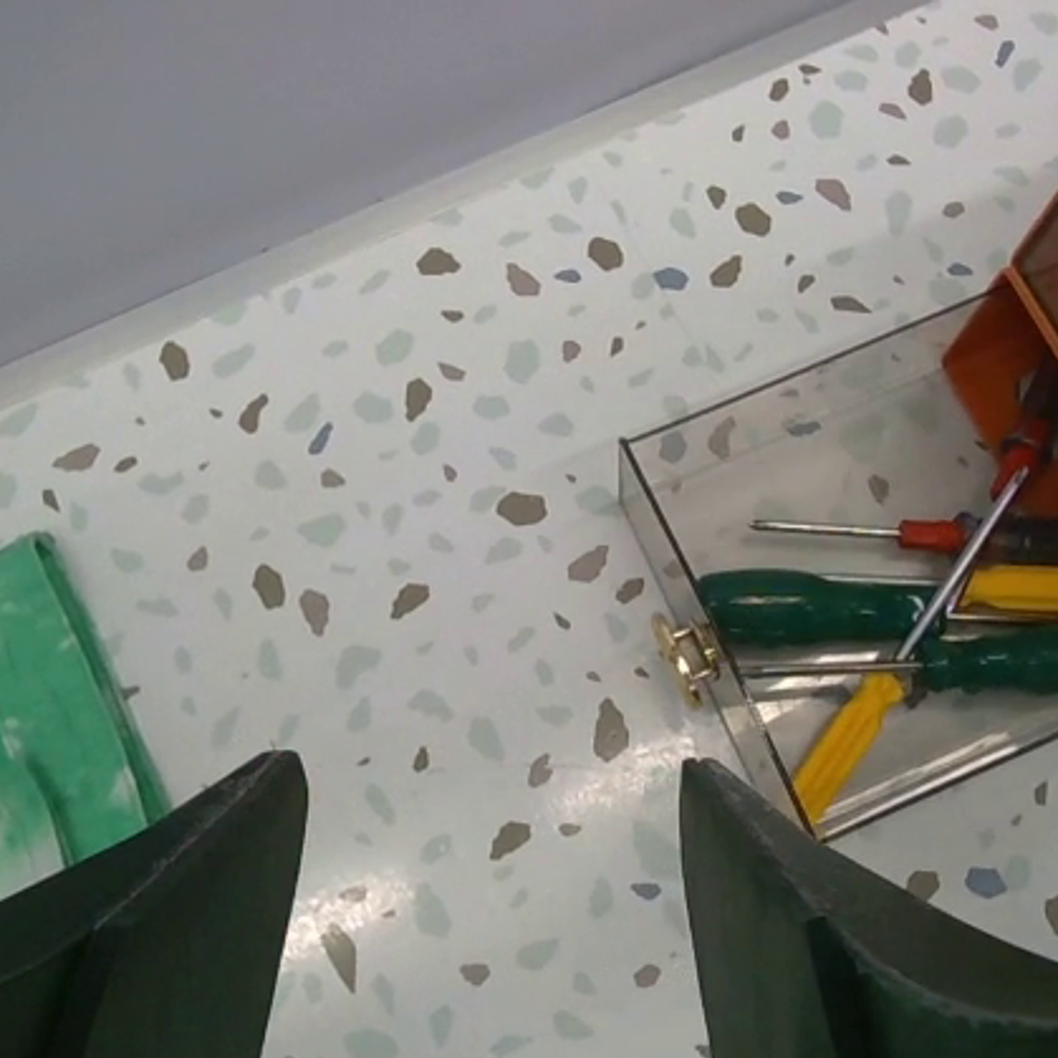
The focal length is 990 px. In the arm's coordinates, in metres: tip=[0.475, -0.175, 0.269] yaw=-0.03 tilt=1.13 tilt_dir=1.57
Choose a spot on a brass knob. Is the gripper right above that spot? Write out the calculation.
Brass knob: at (688, 645)
Going straight down, the gripper lands at: (556, 855)
Error right in the image ≈ 0.051 m
Error up in the image ≈ 0.075 m
Image right, in the arm's axes = (cos(yaw), sin(yaw)) = (cos(-0.03), sin(-0.03)) = (1.000, -0.030)
Image up, in the arm's axes = (-sin(yaw), cos(yaw)) = (0.030, 1.000)
Move = error right × image right + error up × image up = 0.051 × (1.000, -0.030) + 0.075 × (0.030, 1.000) = (0.053, 0.073) m
Goal = tip + move = (0.475, -0.175) + (0.053, 0.073) = (0.528, -0.102) m
Distance to move = √(0.053² + 0.073²) = 0.090 m
Lined up (within 0.02 m)? 0.090 ≥ 0.02, so no
